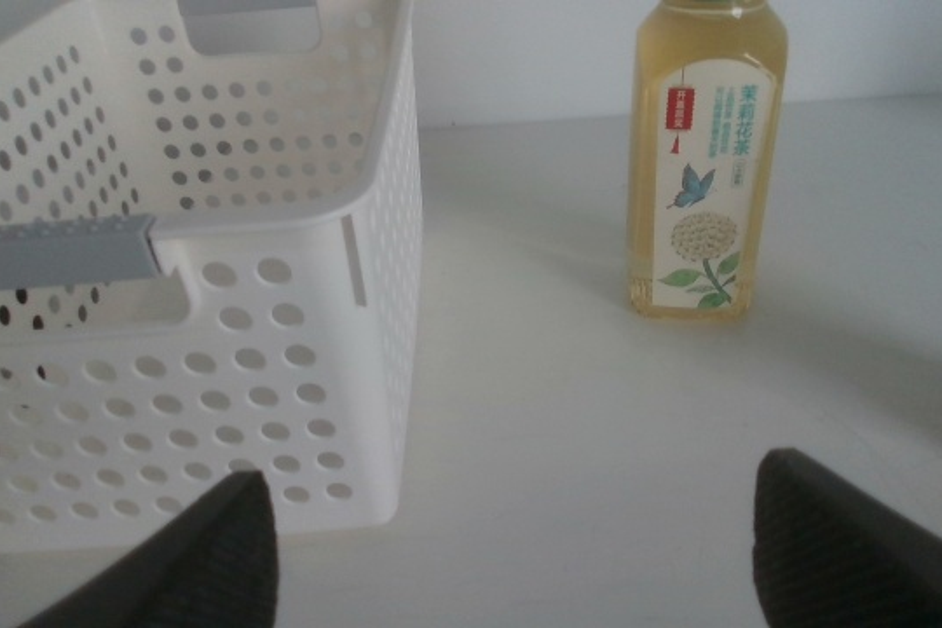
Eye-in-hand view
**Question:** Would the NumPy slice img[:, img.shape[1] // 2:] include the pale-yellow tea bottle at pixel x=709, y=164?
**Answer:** Yes.

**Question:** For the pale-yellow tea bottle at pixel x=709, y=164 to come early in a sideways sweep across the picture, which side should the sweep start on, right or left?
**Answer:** Right.

